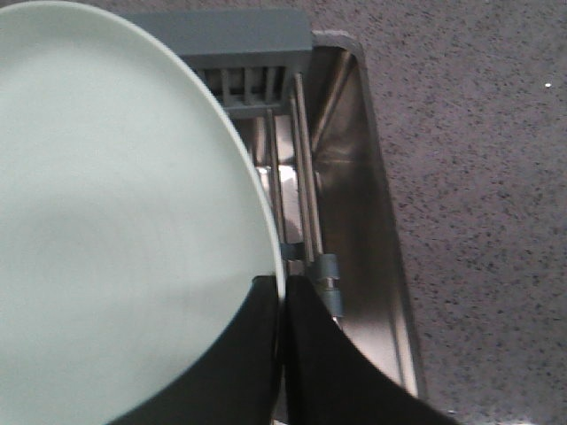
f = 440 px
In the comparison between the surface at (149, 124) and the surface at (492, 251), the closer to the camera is the surface at (149, 124).
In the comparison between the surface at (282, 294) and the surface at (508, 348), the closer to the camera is the surface at (282, 294).
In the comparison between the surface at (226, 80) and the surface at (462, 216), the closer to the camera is the surface at (462, 216).
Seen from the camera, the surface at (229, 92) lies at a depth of 35 centimetres.
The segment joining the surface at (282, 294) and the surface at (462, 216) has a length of 20 centimetres.
